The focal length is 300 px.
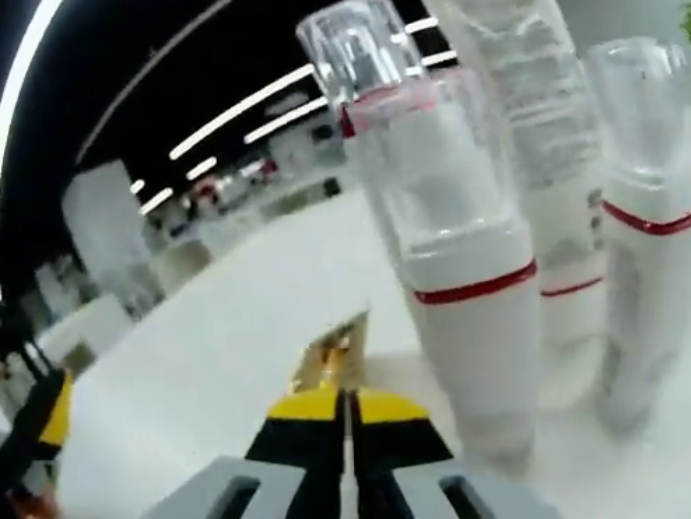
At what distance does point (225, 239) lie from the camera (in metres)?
2.760

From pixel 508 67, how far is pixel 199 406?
27.7 centimetres

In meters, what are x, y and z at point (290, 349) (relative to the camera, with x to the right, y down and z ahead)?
(-0.044, 0.072, 0.229)

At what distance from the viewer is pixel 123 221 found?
359.5 centimetres

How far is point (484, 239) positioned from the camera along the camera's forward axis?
4.9cm

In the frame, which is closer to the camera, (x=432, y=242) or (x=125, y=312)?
(x=432, y=242)

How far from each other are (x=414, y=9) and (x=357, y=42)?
443.8 centimetres

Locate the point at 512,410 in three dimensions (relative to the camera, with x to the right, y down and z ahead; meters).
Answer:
(0.046, 0.042, 0.066)

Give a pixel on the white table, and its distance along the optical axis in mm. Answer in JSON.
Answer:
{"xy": [200, 343], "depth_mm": 305}

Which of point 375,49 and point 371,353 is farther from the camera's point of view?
point 371,353

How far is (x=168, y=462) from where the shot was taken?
0.140m

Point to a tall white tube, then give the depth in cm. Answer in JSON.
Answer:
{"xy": [521, 91], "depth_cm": 7.8}

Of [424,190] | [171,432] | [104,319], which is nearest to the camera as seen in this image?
[424,190]

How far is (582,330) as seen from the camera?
0.387 feet

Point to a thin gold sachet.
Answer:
(333,349)

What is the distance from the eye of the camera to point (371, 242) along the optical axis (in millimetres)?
390

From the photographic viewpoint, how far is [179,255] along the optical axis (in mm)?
3147

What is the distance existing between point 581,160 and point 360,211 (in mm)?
513

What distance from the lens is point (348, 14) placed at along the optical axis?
3.00 inches

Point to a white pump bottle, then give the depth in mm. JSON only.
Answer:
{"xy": [465, 302], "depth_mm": 56}

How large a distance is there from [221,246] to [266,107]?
321.8 cm
